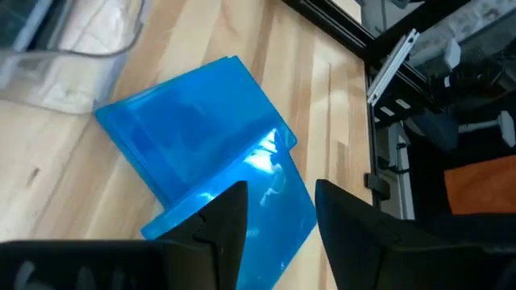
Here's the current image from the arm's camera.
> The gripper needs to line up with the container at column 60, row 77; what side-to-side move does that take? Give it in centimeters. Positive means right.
-19.0
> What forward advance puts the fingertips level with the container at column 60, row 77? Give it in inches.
5.6
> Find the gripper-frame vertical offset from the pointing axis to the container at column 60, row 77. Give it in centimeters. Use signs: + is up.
3.5
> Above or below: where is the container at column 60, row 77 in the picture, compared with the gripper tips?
above
